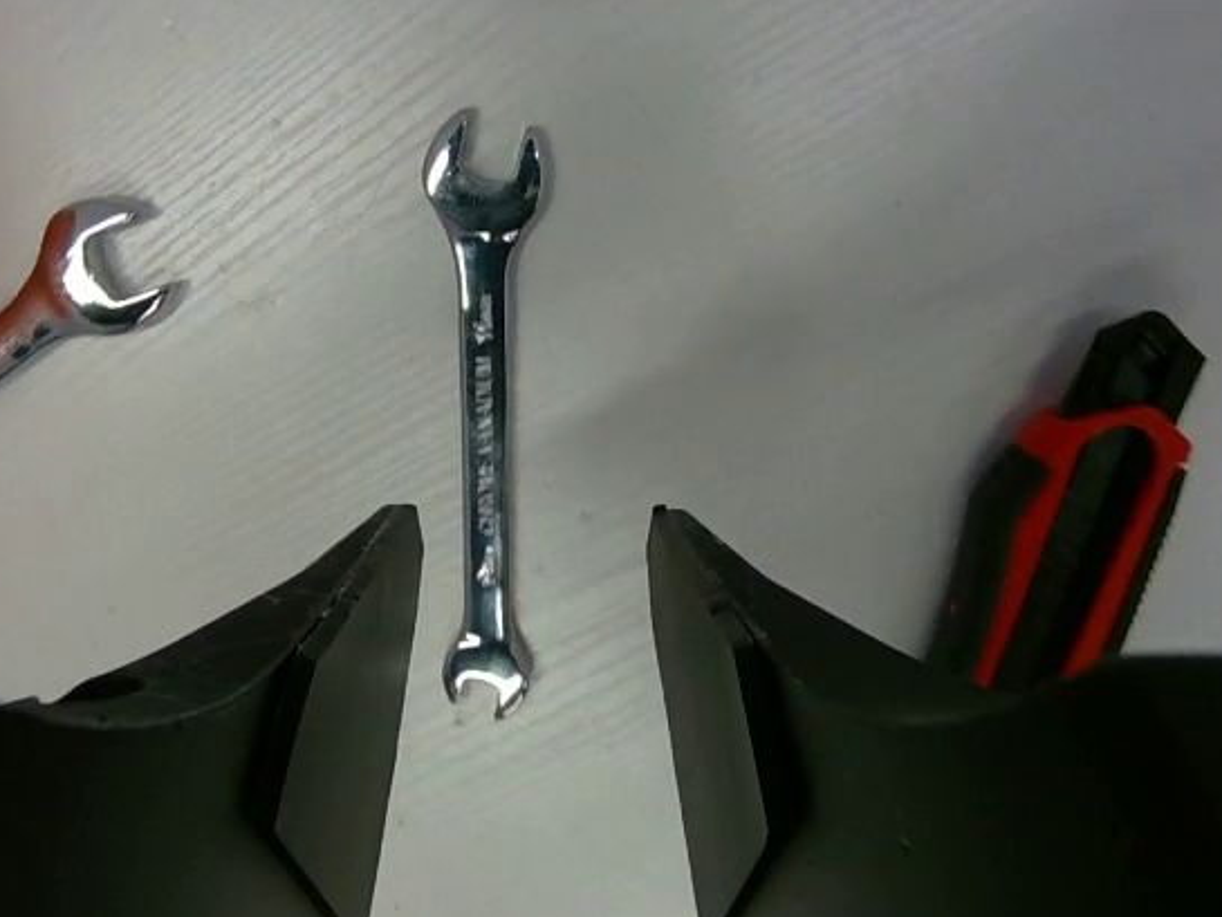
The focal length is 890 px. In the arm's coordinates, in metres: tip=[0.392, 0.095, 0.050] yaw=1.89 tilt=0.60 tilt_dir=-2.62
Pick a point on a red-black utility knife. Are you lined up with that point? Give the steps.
Red-black utility knife: pixel (1066, 510)
Going straight down, the gripper lands at: (560, 447)
Offset right in the image ≈ 0.098 m
Offset up in the image ≈ -0.004 m
Image right, in the arm's axes = (cos(yaw), sin(yaw)) = (cos(1.89), sin(1.89)) = (-0.314, 0.949)
Image up, in the arm's axes = (-sin(yaw), cos(yaw)) = (-0.949, -0.314)
Move = offset right × image right + offset up × image up = 0.098 × (-0.314, 0.949) + (-0.004) × (-0.949, -0.314) = (-0.027, 0.094) m
Target = tip + move = (0.392, 0.095) + (-0.027, 0.094) = (0.365, 0.189) m
Distance to move = √((-0.027)² + 0.094²) = 0.098 m
Lined up (within 0.02 m)? 0.098 ≥ 0.02, so no
